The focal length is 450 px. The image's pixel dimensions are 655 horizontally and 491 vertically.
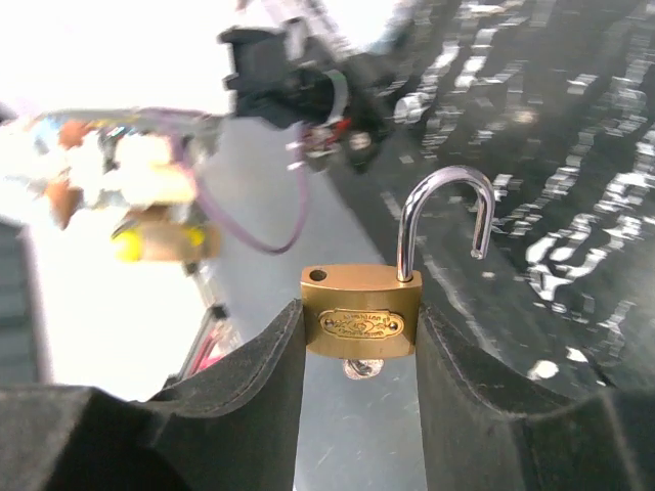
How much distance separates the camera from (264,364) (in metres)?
0.090

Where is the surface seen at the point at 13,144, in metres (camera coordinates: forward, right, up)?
(1.257, -0.832, 0.268)

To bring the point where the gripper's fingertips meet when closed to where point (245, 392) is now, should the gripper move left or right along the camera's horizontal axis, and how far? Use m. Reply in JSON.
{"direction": "left", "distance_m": 0.025}

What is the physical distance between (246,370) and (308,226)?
0.520 m

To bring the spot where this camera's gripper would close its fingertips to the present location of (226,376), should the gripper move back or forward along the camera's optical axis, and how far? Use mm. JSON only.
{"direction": "back", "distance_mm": 65}

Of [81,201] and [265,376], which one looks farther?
[81,201]

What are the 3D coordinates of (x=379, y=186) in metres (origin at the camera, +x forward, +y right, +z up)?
(0.491, 0.058, 0.065)

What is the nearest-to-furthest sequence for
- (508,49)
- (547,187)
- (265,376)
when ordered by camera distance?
(265,376) < (547,187) < (508,49)

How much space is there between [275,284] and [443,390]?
60.8 centimetres

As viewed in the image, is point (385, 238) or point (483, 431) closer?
point (483, 431)

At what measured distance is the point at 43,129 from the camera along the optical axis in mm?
1280

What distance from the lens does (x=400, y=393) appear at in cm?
47.6

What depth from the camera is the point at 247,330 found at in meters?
0.770

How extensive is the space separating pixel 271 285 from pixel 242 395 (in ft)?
2.057

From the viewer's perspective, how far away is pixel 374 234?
1.640 ft

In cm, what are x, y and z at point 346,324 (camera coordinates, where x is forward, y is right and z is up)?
(14.0, 0.6, -2.5)

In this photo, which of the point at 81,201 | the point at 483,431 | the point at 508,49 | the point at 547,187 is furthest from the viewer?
the point at 81,201

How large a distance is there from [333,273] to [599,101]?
27.5 cm

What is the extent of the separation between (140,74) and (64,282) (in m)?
2.065

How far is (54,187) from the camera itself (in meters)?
1.315

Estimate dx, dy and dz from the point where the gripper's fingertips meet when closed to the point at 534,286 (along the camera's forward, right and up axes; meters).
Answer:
(0.198, 0.157, -0.013)

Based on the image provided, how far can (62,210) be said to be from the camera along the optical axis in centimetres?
139.0

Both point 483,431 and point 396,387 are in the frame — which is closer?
point 483,431

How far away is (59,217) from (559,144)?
4.760ft

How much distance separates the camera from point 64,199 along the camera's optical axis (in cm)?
136.5

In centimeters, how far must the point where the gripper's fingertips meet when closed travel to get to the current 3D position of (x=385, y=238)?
34.2

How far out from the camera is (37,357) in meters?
2.061
